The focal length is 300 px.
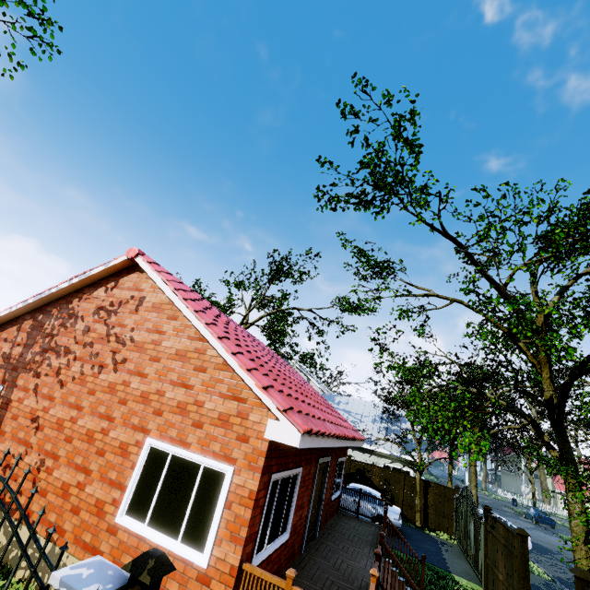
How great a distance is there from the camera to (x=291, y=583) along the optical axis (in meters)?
4.24

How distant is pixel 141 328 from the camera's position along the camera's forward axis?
23.4 ft

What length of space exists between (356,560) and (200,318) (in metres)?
7.91

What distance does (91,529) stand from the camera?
5371mm

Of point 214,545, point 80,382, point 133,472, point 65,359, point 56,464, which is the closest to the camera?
point 214,545

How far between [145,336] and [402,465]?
65.8 feet

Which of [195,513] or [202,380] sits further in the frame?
[202,380]

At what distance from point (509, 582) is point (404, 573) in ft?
17.2

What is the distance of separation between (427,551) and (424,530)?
3.98 m

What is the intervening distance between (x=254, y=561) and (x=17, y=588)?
407 cm

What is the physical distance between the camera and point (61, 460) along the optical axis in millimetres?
6195

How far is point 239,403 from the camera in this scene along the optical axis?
5.58 m

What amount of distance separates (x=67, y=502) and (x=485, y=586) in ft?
45.5

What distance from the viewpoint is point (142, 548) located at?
4977mm

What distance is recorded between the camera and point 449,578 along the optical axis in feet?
35.3

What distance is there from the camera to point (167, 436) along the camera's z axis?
572 centimetres

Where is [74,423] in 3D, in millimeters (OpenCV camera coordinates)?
(-4868, 2835, 6504)

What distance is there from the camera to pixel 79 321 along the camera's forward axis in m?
7.89

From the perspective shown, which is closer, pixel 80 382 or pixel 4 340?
pixel 80 382

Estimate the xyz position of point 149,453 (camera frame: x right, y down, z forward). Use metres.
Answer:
(-2.81, 3.06, 5.71)

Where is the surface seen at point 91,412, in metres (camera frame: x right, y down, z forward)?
(-4.47, 2.59, 6.49)

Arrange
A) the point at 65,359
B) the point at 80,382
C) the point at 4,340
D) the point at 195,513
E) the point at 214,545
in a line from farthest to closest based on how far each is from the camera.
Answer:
the point at 4,340 → the point at 65,359 → the point at 80,382 → the point at 195,513 → the point at 214,545

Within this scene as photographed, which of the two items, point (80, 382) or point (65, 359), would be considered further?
point (65, 359)
